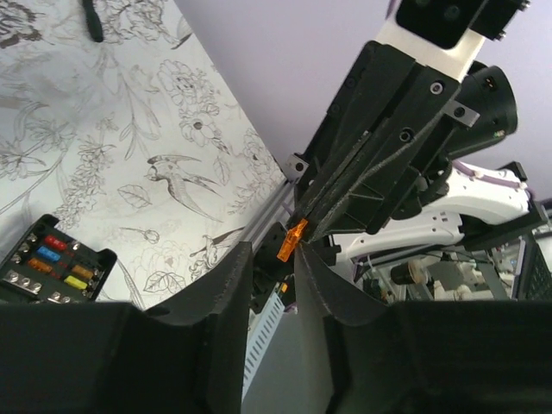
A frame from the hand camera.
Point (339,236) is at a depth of 520 millimeters.
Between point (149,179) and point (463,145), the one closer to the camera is point (463,145).
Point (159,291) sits 435 millimeters from the camera.
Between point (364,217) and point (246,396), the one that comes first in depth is point (364,217).
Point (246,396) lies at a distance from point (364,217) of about 386 millimeters.
